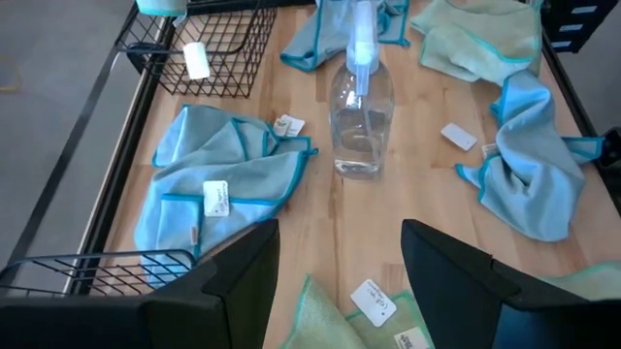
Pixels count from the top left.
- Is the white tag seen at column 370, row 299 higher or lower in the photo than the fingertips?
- Lower
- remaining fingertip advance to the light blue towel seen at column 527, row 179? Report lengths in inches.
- 11.3 in
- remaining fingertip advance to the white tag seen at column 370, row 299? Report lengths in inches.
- 8.7 in
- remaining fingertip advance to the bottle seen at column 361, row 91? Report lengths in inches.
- 8.1 in
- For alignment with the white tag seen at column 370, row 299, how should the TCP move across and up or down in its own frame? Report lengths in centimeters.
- 6.1 cm to the right; 22.2 cm down
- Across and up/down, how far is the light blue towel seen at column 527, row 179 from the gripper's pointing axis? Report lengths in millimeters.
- 269 mm to the right; 86 mm down
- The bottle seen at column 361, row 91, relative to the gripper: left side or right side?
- Right
